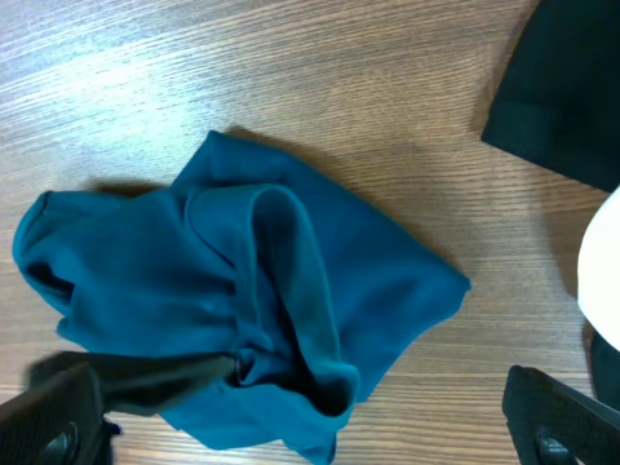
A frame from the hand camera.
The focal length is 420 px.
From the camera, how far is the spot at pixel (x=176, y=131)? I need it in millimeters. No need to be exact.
296
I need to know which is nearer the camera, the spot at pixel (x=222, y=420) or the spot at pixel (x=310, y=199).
spot at pixel (x=310, y=199)
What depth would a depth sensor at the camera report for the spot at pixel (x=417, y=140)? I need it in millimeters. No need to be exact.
257
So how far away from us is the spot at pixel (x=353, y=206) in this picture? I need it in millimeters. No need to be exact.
263
